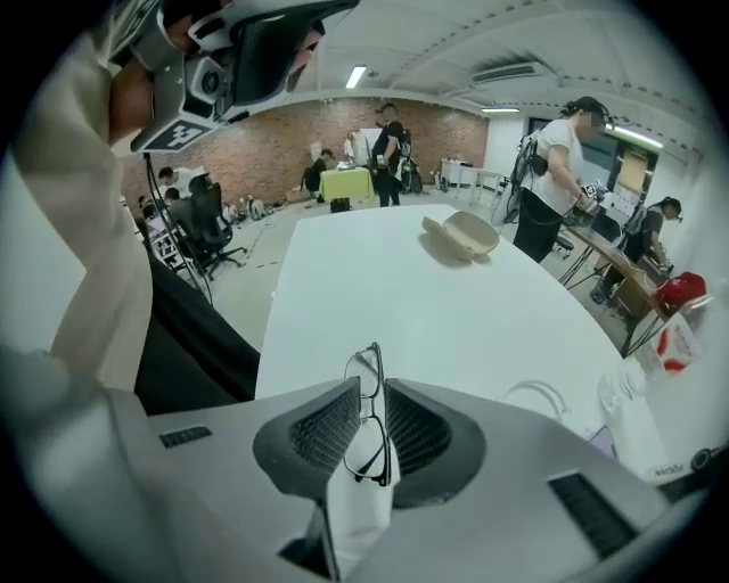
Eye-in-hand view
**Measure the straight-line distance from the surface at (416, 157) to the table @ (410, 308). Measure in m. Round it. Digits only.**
5.5

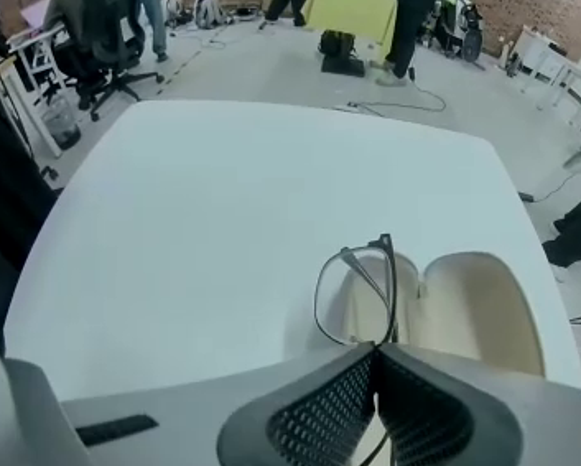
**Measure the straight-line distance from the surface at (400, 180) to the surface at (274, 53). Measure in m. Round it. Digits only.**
2.7

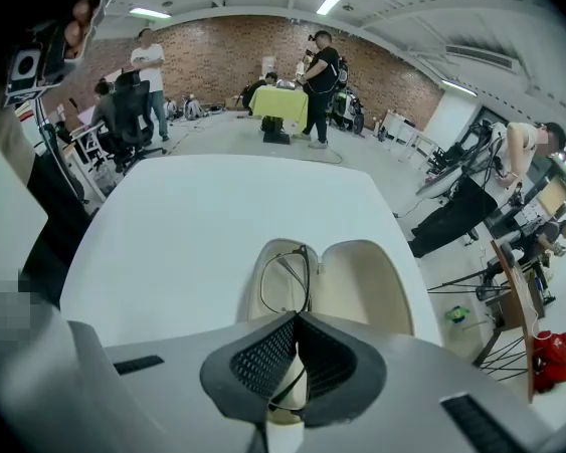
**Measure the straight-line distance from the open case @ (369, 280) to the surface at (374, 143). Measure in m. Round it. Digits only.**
4.2

